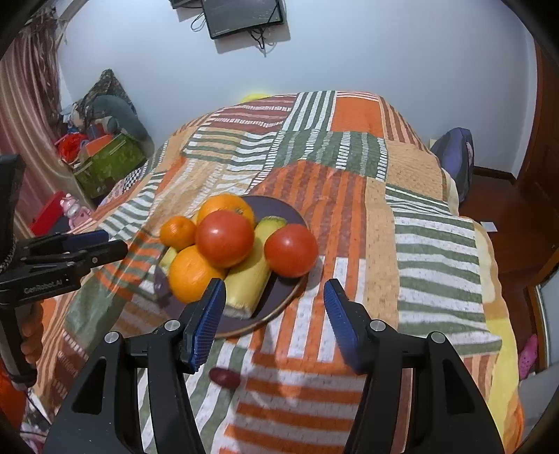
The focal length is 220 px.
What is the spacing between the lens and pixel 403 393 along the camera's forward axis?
0.368 ft

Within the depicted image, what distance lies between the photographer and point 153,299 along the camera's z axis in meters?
0.227

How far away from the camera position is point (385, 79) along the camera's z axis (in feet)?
2.751

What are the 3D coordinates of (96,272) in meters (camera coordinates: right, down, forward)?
(-0.284, 0.065, 0.258)

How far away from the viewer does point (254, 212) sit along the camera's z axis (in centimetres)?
27.2

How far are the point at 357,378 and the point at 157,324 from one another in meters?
0.208

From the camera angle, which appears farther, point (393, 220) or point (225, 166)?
point (225, 166)

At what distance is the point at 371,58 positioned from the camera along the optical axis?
769mm

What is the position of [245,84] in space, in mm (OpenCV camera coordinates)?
(-156, -838, 1017)

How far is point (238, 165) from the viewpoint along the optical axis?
15.86 inches

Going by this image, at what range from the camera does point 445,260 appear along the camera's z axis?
17.6cm

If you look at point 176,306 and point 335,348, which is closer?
point 335,348

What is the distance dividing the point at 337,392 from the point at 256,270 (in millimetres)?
126

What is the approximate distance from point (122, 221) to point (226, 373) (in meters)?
0.374

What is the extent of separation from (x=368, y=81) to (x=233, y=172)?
40.96 inches

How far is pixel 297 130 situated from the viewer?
1.363 feet

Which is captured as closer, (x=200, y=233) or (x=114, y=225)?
(x=200, y=233)
